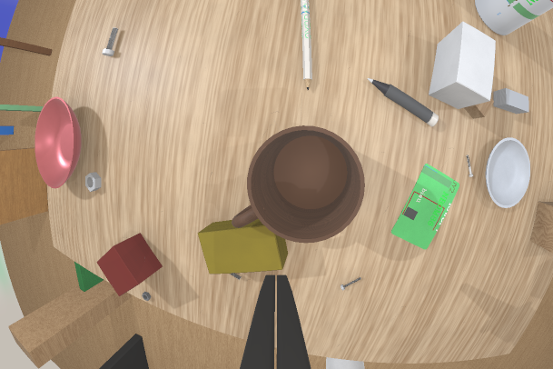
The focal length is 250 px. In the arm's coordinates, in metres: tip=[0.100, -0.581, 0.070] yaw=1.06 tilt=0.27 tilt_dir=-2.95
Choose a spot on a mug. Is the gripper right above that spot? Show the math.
Mug: pixel (303, 184)
Going straight down, the gripper lands at: (303, 199)
Offset right in the picture ≈ -0.001 m
Offset up in the picture ≈ 0.016 m
Picture right, in the arm's axes = (cos(yaw), sin(yaw)) = (cos(1.06), sin(1.06)) = (0.489, 0.872)
Picture up, in the arm's axes = (-sin(yaw), cos(yaw)) = (-0.872, 0.489)
Move = offset right · picture right + offset up · picture up = -0.001 · (0.489, 0.872) + 0.016 · (-0.872, 0.489) = (-0.014, 0.007) m
New position = tip + move = (0.100, -0.581) + (-0.014, 0.007) = (0.086, -0.574) m
Distance to move = √((-0.014)² + 0.007²) = 0.016 m
Lined up (within 0.02 m)? 0.016 < 0.02, so yes
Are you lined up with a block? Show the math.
Block: pixel (241, 248)
Going straight down, the gripper lands at: (303, 199)
Offset right in the picture ≈ -0.058 m
Offset up in the picture ≈ -0.044 m
Picture right, in the arm's axes = (cos(yaw), sin(yaw)) = (cos(1.06), sin(1.06)) = (0.489, 0.872)
Picture up, in the arm's axes = (-sin(yaw), cos(yaw)) = (-0.872, 0.489)
Move = offset right · picture right + offset up · picture up = -0.058 · (0.489, 0.872) + (-0.044) · (-0.872, 0.489) = (0.010, -0.072) m
New position = tip + move = (0.100, -0.581) + (0.010, -0.072) = (0.110, -0.653) m
Distance to move = √(0.010² + (-0.072)²) = 0.073 m
Lined up (within 0.02 m)? 0.073 ≥ 0.02, so no
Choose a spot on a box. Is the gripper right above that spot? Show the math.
Box: pixel (463, 67)
Going straight down, the gripper lands at: (303, 199)
Offset right in the picture ≈ 0.147 m
Offset up in the picture ≈ 0.131 m
Picture right, in the arm's axes = (cos(yaw), sin(yaw)) = (cos(1.06), sin(1.06)) = (0.489, 0.872)
Picture up, in the arm's axes = (-sin(yaw), cos(yaw)) = (-0.872, 0.489)
Move = offset right · picture right + offset up · picture up = 0.147 · (0.489, 0.872) + 0.131 · (-0.872, 0.489) = (-0.042, 0.192) m
New position = tip + move = (0.100, -0.581) + (-0.042, 0.192) = (0.058, -0.389) m
Distance to move = √((-0.042)² + 0.192²) = 0.197 m
Lined up (within 0.02 m)? 0.197 ≥ 0.02, so no
